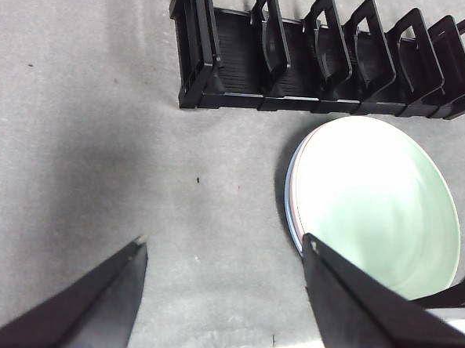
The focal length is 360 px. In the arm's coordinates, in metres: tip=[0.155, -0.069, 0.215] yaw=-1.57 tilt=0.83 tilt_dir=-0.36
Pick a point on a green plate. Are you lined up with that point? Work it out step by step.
Green plate: at (375, 198)
Spot straight below the gripper: (141, 286)
Error right in the image ≈ 0.256 m
Error up in the image ≈ 0.099 m
Image right, in the arm's axes = (cos(yaw), sin(yaw)) = (cos(-1.57), sin(-1.57)) = (0.001, -1.000)
Image up, in the arm's axes = (-sin(yaw), cos(yaw)) = (1.000, 0.001)
Move = error right × image right + error up × image up = 0.256 × (0.001, -1.000) + 0.099 × (1.000, 0.001) = (0.099, -0.256) m
Goal = tip + move = (0.155, -0.069) + (0.099, -0.256) = (0.254, -0.325) m
Length of the move = √(0.099² + (-0.256)²) = 0.274 m
Lined up (within 0.02 m)? 0.274 ≥ 0.02, so no
